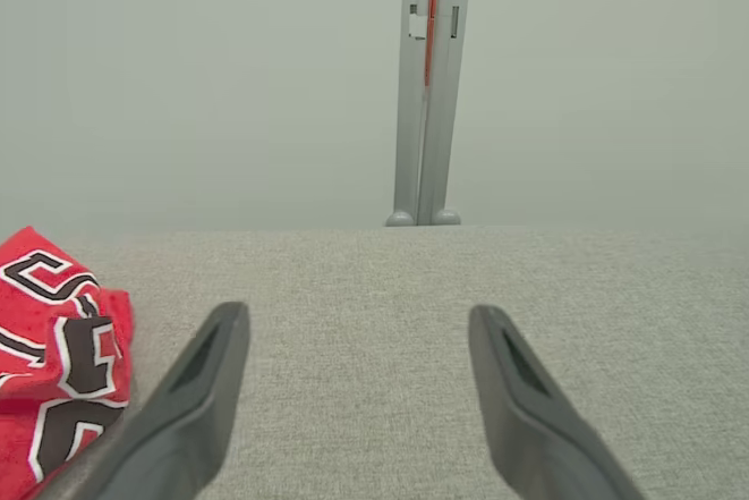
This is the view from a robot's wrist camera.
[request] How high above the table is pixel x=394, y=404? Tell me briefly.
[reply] Its height is 0 inches.
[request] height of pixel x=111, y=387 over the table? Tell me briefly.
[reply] It's 1 inch up.
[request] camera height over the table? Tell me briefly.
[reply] It's 7 inches up.
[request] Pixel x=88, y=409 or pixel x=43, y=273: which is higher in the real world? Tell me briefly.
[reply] Pixel x=43, y=273 is higher.
